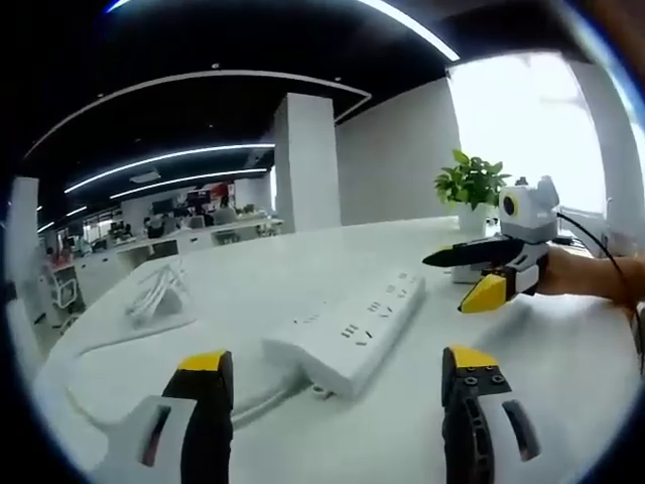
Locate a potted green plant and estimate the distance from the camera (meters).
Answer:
[471,188], 0.713 meters

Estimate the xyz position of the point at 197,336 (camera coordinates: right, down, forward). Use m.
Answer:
(-0.161, 0.098, 0.201)

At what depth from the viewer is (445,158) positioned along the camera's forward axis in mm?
2049

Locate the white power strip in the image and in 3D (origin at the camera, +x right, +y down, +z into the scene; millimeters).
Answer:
[347,328], at (12, 62, 169)

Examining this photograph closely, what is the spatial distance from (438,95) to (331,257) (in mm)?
2650

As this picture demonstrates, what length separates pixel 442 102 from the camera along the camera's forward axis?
181.2 cm

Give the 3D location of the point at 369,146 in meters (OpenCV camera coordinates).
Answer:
(0.573, -1.670, 3.018)

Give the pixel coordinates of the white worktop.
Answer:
(564, 383)

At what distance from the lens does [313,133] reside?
2.665 meters

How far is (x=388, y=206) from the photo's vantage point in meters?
2.983

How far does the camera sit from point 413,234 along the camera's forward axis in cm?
77.2

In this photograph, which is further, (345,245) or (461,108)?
(461,108)

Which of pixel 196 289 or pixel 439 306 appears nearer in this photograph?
pixel 439 306

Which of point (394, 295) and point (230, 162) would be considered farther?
point (230, 162)

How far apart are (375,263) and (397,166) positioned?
2652mm

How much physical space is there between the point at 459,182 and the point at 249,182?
16.404 feet

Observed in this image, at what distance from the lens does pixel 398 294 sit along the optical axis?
0.705 ft

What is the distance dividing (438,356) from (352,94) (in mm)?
3457

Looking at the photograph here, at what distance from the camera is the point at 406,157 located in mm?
2513

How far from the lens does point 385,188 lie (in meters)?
2.947
